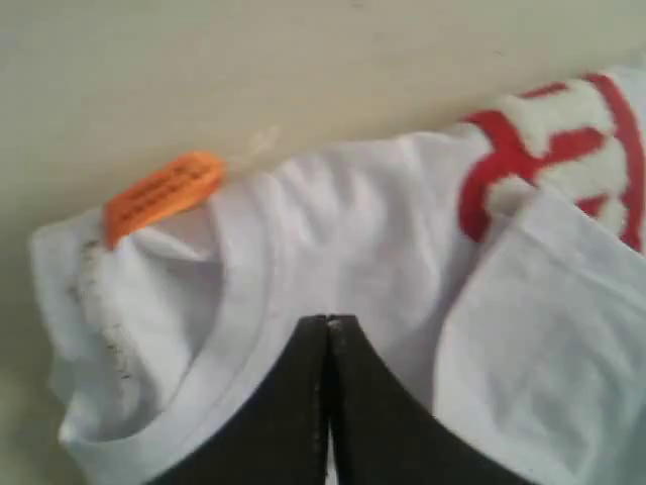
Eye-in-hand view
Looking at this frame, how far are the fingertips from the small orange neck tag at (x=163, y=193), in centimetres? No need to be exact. 9
